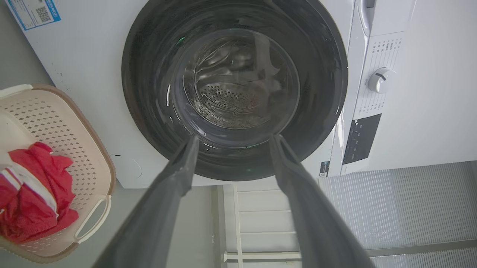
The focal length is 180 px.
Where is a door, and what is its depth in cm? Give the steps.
Position in the image: (149, 74)
Edge pixels: (123, 90), (341, 90)
Size in pixels = 341 − 123 = 218 px
True size ≈ 48.1 cm
Distance from the camera = focal length × true size / size in pixels = 180 × 48.1 / 218 = 39.7 cm
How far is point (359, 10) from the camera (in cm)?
33.4
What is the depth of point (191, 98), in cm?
50.2
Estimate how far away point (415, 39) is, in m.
0.372
